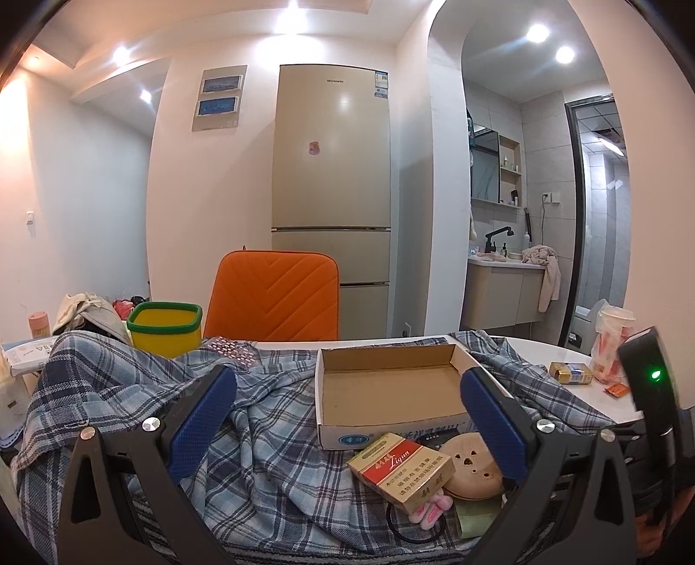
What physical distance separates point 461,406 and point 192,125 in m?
1.937

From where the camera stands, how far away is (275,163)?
1.005 metres

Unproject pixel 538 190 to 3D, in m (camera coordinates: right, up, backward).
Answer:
(1.600, 0.828, -1.678)

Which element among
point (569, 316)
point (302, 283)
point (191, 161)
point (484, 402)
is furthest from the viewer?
point (569, 316)

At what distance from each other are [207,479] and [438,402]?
0.308 metres

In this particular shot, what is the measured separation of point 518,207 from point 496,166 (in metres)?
0.393

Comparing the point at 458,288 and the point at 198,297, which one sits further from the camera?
the point at 198,297

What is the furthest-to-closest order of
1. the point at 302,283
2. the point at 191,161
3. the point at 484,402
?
1. the point at 191,161
2. the point at 302,283
3. the point at 484,402

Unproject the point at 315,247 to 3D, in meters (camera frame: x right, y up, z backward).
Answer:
(-0.128, 0.177, -1.117)

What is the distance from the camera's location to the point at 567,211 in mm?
1429

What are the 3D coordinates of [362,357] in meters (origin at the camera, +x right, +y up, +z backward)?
(0.027, -0.111, -0.427)

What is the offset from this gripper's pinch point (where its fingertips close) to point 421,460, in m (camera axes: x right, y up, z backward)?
(0.063, -0.106, -0.052)

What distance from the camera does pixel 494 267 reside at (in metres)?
1.377

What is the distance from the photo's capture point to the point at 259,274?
0.629 m

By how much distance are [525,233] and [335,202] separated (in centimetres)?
174.9

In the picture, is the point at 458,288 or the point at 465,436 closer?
the point at 465,436

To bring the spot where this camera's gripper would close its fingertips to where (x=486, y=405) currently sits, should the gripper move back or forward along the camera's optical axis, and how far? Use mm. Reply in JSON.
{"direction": "back", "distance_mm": 48}

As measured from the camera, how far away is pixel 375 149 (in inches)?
42.06

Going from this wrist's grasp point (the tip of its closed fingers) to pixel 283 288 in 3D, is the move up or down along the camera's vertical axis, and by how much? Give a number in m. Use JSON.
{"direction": "up", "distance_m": 0.038}

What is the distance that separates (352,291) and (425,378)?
2.635ft

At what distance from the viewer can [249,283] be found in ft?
2.076

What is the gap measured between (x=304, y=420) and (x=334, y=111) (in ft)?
3.866

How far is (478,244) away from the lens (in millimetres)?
1813

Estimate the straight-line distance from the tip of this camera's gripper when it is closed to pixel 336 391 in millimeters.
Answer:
262

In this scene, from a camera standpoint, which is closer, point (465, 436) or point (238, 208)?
point (465, 436)

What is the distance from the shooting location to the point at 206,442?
0.248 ft

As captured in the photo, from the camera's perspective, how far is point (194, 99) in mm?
1226
